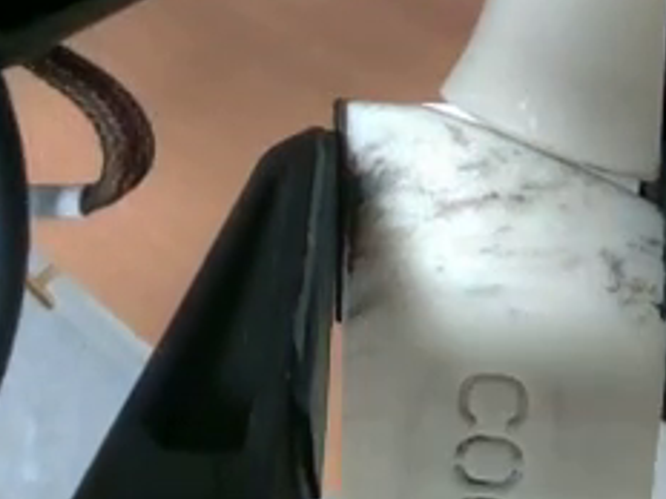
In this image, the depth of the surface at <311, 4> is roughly 22 inches.
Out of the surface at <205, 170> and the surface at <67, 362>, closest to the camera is the surface at <205, 170>.
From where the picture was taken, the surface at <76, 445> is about 51 inches away.
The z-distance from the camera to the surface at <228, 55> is 22 inches.
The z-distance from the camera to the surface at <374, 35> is 21 inches.
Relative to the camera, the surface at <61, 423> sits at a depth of 52 inches.
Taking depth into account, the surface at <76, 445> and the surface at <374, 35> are 37 inches apart.
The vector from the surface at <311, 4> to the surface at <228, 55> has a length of 2 inches.
